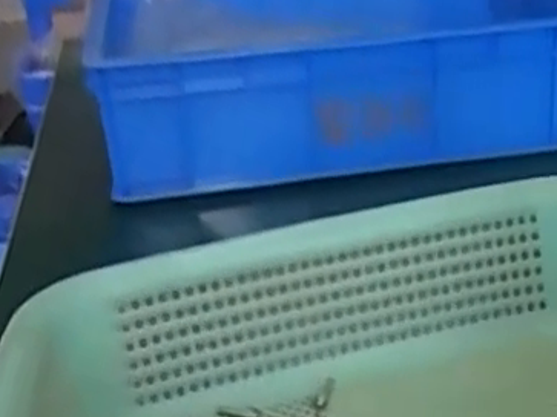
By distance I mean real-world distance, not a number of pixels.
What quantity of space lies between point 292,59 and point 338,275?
0.762 ft

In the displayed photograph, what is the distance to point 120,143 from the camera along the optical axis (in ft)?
2.149

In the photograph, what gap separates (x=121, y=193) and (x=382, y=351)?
268 mm

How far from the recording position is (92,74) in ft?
2.116

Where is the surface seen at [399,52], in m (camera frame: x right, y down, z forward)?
(0.083, -0.107, 0.645)

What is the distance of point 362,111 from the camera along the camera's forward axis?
65.4cm

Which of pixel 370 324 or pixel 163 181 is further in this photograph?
pixel 163 181

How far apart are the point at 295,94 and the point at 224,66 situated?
2.10 inches

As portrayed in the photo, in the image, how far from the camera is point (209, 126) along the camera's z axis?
66.1 cm

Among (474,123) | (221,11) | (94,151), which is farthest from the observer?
(94,151)

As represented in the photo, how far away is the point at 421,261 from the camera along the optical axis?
45.0 centimetres

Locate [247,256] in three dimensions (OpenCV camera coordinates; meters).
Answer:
(-0.014, 0.022, 0.428)

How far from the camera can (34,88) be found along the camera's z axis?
1842 millimetres

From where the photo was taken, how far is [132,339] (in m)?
0.423

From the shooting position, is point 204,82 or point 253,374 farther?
point 204,82

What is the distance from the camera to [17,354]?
0.368 metres

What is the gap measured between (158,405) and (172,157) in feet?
0.852

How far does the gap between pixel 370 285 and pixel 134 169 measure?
0.865 feet

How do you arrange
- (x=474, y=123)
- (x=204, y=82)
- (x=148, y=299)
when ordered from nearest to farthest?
(x=148, y=299), (x=204, y=82), (x=474, y=123)

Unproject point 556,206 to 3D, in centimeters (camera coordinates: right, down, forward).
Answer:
(13.4, -0.1, 44.7)

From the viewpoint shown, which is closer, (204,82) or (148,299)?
(148,299)

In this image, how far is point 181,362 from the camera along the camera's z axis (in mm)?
432

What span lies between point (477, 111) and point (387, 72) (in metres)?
0.086
